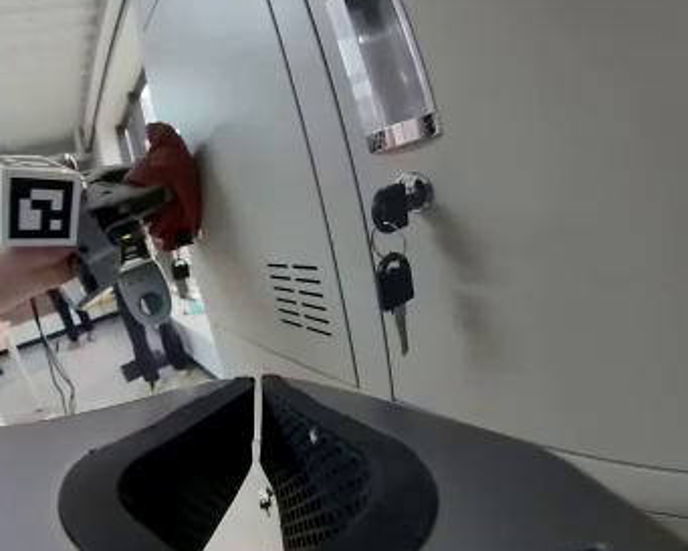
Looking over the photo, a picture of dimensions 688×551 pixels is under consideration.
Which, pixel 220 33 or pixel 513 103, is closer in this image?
pixel 513 103

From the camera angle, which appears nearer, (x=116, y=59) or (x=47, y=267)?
(x=47, y=267)

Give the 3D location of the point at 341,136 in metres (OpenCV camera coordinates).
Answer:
(0.002, -0.081, 0.170)

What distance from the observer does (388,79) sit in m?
0.139

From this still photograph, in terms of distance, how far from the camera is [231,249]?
0.307 meters

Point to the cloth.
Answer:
(166, 180)

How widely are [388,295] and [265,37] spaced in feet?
0.631

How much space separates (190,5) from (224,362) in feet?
1.541

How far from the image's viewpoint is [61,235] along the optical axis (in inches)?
6.91

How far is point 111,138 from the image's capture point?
2.558 meters

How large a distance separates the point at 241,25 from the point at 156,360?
2665mm

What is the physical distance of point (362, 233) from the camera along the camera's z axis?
0.189 meters

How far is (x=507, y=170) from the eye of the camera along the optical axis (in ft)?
0.412

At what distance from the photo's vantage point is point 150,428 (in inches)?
2.57

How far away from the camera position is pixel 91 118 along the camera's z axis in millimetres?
2224

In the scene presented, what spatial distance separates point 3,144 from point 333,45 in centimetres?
414.5

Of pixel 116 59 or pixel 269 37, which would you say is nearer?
pixel 269 37

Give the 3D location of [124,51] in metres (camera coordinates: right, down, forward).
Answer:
(-1.572, -1.700, 1.505)
